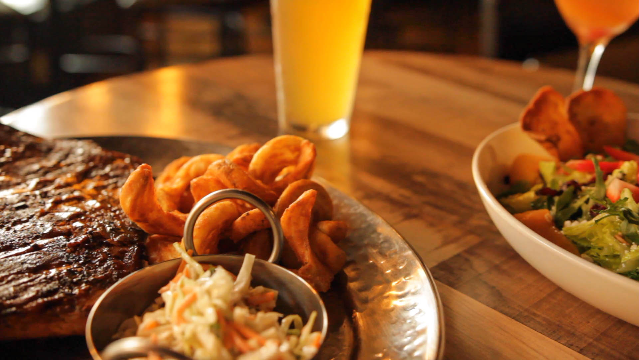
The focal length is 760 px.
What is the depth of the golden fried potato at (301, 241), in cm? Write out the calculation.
Edges: (304, 191), (325, 291)
True size ≈ 5.5 cm
Size in the image = sqrt((325 - 304)^2 + (291 - 191)^2) = 102 px
Depth = focal length * true size / size in the image = 760 * 5.5 / 102 = 41.0 cm
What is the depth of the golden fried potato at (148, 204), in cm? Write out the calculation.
Edges: (133, 171), (181, 236)
True size ≈ 4.4 cm
Size in the image = sqrt((181 - 133)^2 + (236 - 171)^2) = 81 px
Depth = focal length * true size / size in the image = 760 * 4.4 / 81 = 41.3 cm
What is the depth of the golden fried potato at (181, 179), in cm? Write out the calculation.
Edges: (201, 154), (165, 210)
True size ≈ 4.0 cm
Size in the image = sqrt((201 - 165)^2 + (210 - 154)^2) = 67 px
Depth = focal length * true size / size in the image = 760 * 4.0 / 67 = 45.4 cm
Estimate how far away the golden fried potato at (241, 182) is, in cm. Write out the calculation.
Edges: (211, 163), (275, 201)
True size ≈ 4.2 cm
Size in the image = sqrt((275 - 211)^2 + (201 - 163)^2) = 74 px
Depth = focal length * true size / size in the image = 760 * 4.2 / 74 = 43.1 cm
